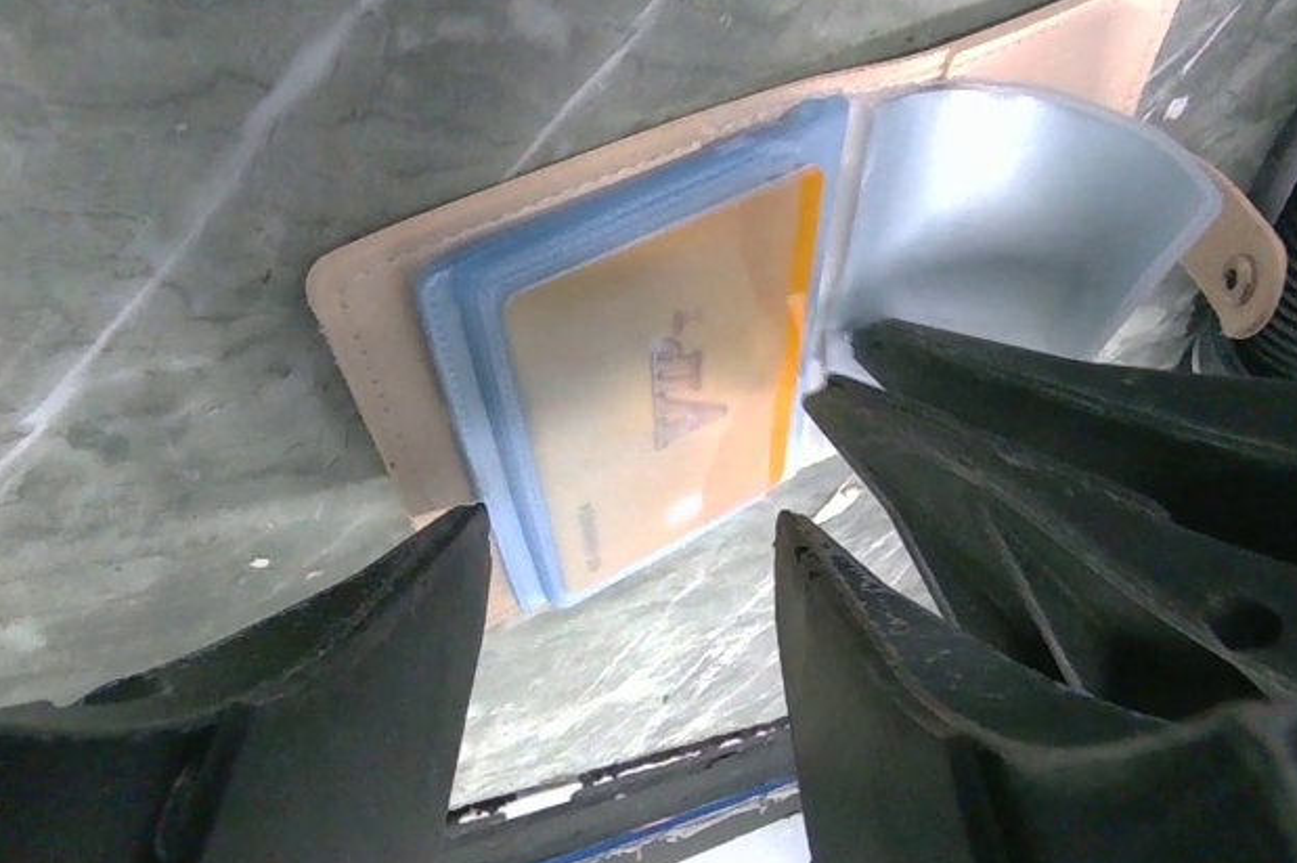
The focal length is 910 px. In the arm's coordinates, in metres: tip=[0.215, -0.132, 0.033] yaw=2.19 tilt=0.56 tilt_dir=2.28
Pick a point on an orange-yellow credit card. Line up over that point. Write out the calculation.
Orange-yellow credit card: at (661, 384)
Going straight down, the gripper lands at: (579, 455)
Error right in the picture ≈ 0.016 m
Error up in the picture ≈ 0.009 m
Picture right, in the arm's axes = (cos(yaw), sin(yaw)) = (cos(2.19), sin(2.19)) = (-0.580, 0.814)
Picture up, in the arm's axes = (-sin(yaw), cos(yaw)) = (-0.814, -0.580)
Move = error right * picture right + error up * picture up = 0.016 * (-0.580, 0.814) + 0.009 * (-0.814, -0.580) = (-0.017, 0.008) m
Target = tip + move = (0.215, -0.132) + (-0.017, 0.008) = (0.198, -0.124) m
Length of the move = sqrt((-0.017)^2 + 0.008^2) = 0.019 m
Lined up before the move (within 0.02 m)? 0.019 < 0.02, so yes
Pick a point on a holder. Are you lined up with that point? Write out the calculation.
Holder: at (1017, 206)
Going straight down, the gripper lands at: (579, 455)
Error right in the picture ≈ 0.091 m
Error up in the picture ≈ 0.023 m
Picture right, in the arm's axes = (cos(yaw), sin(yaw)) = (cos(2.19), sin(2.19)) = (-0.580, 0.814)
Picture up, in the arm's axes = (-sin(yaw), cos(yaw)) = (-0.814, -0.580)
Move = error right * picture right + error up * picture up = 0.091 * (-0.580, 0.814) + 0.023 * (-0.814, -0.580) = (-0.072, 0.061) m
Target = tip + move = (0.215, -0.132) + (-0.072, 0.061) = (0.143, -0.071) m
Length of the move = sqrt((-0.072)^2 + 0.061^2) = 0.094 m
Lined up (within 0.02 m)? 0.094 >= 0.02, so no
